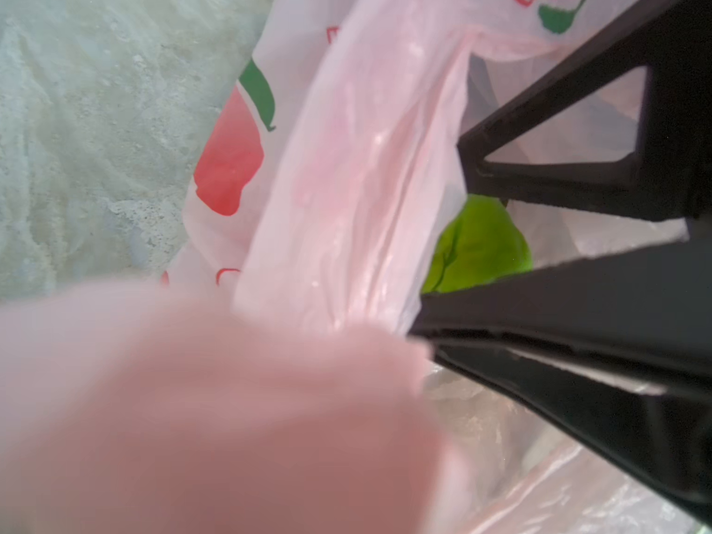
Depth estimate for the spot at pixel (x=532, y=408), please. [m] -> The spot at pixel (x=532, y=408) has a depth from the camera of 0.073 metres.
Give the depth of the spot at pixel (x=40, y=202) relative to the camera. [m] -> From the viewpoint of this photo, the spot at pixel (x=40, y=202) is 0.178 metres away.
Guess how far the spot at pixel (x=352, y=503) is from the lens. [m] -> Measured from the camera, the spot at pixel (x=352, y=503) is 0.066 metres away.
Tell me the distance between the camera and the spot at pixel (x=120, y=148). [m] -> From where the picture was taken, the spot at pixel (x=120, y=148) is about 0.187 metres away.
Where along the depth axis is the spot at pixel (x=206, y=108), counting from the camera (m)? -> The image puts the spot at pixel (x=206, y=108) at a depth of 0.196 metres.
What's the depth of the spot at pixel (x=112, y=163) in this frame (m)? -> In camera coordinates, the spot at pixel (x=112, y=163) has a depth of 0.185 metres.
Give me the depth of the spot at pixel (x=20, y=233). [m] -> The range from the camera to the spot at pixel (x=20, y=233) is 0.174 metres.
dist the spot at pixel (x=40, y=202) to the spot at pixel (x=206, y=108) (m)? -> Between the spot at pixel (x=40, y=202) and the spot at pixel (x=206, y=108), the distance is 0.099 metres.
